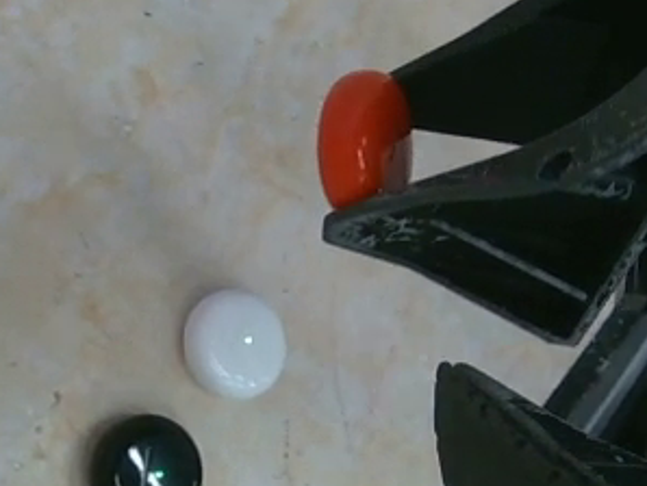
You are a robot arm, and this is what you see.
Compute the depth of the point at [120, 361] in camera coordinates.
Options: 23 cm | 36 cm
36 cm
For this image, determine the depth of the point at [385, 103].
Options: 26 cm | 49 cm
26 cm
Tell me the distance from the camera to the point at [9, 428].
Options: 122 cm | 62 cm | 237 cm | 32 cm
32 cm
The point at [378, 92] is how far from the camera?
Options: 26 cm | 16 cm
26 cm
Order the point at [42, 77] and the point at [443, 311] by distance to the camera: which is closest?
Options: the point at [42, 77] | the point at [443, 311]
the point at [42, 77]
Can you tell how far the point at [161, 267] is from the camera?
Options: 110 cm | 38 cm | 65 cm | 187 cm
38 cm
What distance is there between the point at [9, 428] and the point at [443, 311]?
Options: 55 cm | 25 cm
25 cm
